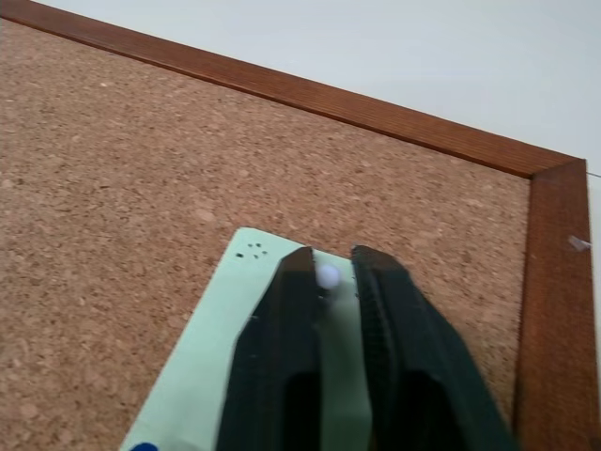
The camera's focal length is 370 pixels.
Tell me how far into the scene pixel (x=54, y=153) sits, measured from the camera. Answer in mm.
~128 millimeters

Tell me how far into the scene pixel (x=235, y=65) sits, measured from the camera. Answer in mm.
~163 millimeters

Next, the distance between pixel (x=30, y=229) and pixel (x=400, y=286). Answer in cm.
~10.7 centimeters

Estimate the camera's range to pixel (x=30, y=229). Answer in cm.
~10.9 centimeters

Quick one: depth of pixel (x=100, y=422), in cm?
~8.1 centimeters

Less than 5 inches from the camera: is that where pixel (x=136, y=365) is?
Yes

